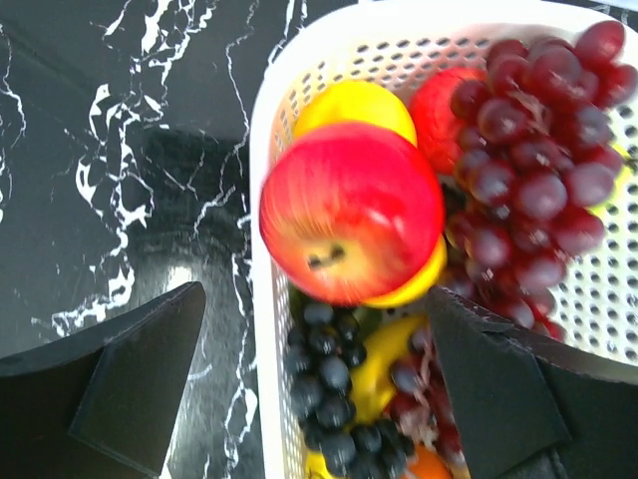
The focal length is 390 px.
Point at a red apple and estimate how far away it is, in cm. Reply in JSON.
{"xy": [351, 205], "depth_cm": 14.2}
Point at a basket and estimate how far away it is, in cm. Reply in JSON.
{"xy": [391, 44], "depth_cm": 21.0}
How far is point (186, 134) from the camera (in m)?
0.266
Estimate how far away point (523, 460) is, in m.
0.080
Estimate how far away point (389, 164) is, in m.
0.147
